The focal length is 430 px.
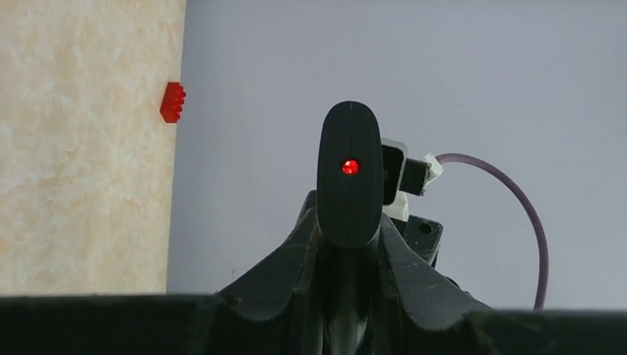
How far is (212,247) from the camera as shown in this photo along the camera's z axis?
2.695 feet

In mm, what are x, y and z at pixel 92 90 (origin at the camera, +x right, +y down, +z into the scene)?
(-260, -102, 517)

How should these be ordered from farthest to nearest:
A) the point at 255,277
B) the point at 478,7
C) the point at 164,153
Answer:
the point at 478,7 > the point at 164,153 > the point at 255,277

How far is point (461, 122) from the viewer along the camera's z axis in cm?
81.8

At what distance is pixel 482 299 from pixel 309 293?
2.579 feet

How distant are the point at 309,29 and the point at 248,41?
0.125 meters

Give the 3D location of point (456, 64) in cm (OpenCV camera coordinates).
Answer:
(28.7, -22.8, 83.0)

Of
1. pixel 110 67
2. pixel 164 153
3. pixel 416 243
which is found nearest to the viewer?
pixel 416 243

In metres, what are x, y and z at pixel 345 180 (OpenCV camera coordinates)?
(0.007, 0.001, 0.096)

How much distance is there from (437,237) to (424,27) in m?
0.702

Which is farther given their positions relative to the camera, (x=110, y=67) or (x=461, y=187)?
(x=461, y=187)

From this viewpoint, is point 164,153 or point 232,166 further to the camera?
point 232,166

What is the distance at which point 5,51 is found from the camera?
386mm

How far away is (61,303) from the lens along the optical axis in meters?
0.037

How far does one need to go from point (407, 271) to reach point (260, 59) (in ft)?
2.663

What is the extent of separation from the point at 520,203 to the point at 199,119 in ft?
2.117

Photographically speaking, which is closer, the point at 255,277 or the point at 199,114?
the point at 255,277

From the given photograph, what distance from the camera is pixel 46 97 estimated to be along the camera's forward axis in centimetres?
44.1

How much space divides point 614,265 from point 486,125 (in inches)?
14.27

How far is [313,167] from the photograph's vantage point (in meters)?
0.826

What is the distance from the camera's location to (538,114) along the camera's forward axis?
0.810 metres

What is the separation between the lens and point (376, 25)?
848 mm

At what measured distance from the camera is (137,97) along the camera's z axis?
2.065 feet
